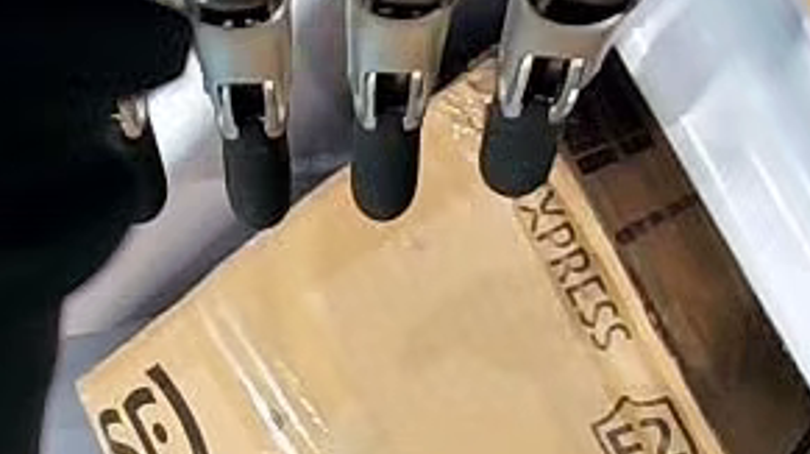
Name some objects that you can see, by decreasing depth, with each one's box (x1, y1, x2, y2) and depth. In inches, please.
- black plastic object: [351, 109, 420, 223], 6.6 in
- black plastic object: [223, 120, 292, 228], 6.5 in
- black plastic object: [479, 95, 562, 198], 6.2 in

